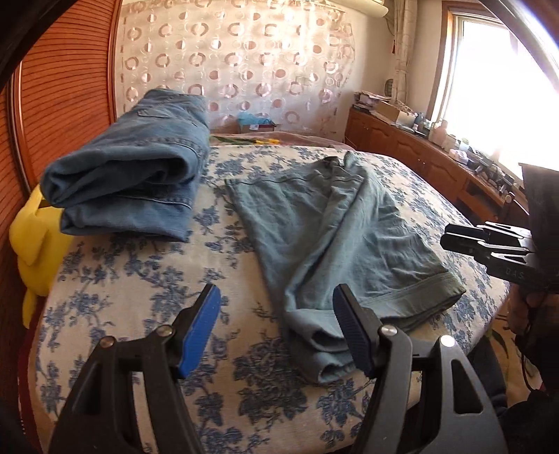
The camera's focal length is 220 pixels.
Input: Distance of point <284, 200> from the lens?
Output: 10.7 inches
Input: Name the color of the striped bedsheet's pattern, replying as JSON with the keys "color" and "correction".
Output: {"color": "blue", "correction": "The bedsheet has a floral pattern, not stripes."}
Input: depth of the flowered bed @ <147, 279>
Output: 6.4 inches
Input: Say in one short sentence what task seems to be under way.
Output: Clothes on a bed seem to be getting folded and stacked.
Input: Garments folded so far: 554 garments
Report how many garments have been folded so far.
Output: 554 garments
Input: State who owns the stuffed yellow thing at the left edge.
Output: Can't tell from the photo.
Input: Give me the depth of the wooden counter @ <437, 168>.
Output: 45.1 inches
